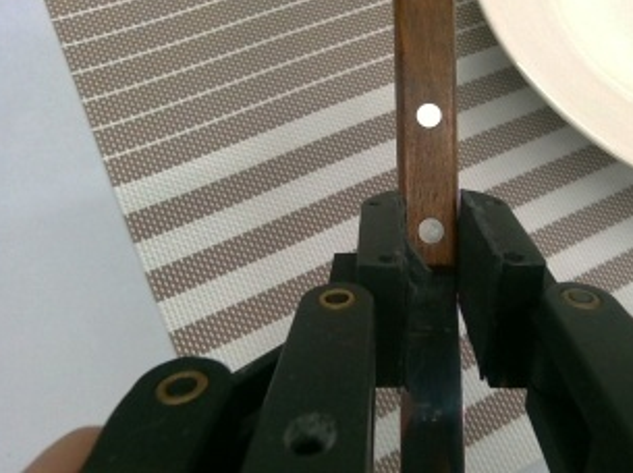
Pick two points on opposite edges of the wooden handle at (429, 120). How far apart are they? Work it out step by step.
Physical size ≈ 1.2 cm
Edges: (398, 121), (456, 120)
Size in pixels = √((456 - 398)² + (121 - 120)²) = 58 px
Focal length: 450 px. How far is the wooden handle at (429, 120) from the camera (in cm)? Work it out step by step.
Depth = focal length · physical size / size in pixels = 450 · 1.2 / 58 = 9.3 cm
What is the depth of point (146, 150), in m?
0.170
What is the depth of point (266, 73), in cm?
18.3
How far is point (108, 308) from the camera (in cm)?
15.6
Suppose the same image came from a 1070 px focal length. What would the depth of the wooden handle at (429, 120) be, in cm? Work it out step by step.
Depth = focal length · physical size / size in pixels = 1070 · 1.2 / 58 = 22.1 cm
